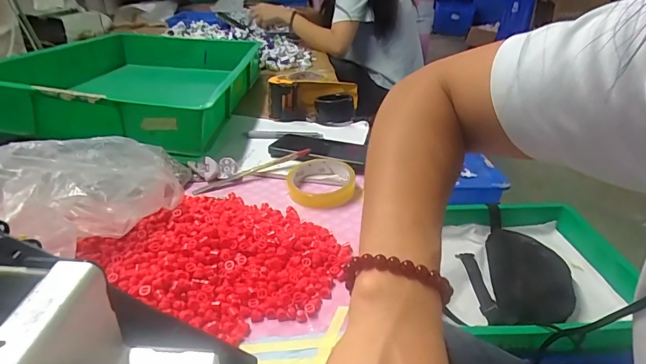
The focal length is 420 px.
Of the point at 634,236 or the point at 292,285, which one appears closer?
the point at 292,285

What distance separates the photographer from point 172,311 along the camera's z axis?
35.7 cm

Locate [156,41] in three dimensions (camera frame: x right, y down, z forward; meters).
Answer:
(-0.564, -0.475, 1.417)

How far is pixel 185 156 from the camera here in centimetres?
63.8

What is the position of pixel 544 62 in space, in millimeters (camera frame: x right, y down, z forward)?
(138, -74, 261)

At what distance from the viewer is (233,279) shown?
1.311 feet

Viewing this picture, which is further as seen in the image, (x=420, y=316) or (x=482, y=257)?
(x=482, y=257)

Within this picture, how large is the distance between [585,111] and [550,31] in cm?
6.1

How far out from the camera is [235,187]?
1.951 ft

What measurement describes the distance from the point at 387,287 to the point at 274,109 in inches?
25.13

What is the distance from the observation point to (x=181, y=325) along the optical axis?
0.284 metres

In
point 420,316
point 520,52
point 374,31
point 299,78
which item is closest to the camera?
point 420,316

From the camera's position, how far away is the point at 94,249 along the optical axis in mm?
431

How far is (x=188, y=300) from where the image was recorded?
0.369 metres

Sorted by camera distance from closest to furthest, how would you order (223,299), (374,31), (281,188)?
(223,299)
(281,188)
(374,31)

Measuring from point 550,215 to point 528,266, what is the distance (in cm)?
22.7

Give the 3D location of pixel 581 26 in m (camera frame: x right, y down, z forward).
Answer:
(0.157, -0.094, 0.255)

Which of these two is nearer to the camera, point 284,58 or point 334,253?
point 334,253

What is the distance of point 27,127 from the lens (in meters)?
0.659

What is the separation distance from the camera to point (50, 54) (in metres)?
1.091

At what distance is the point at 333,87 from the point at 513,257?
52.1 centimetres

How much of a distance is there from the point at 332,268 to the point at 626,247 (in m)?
1.237

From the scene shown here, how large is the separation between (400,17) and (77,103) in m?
1.275
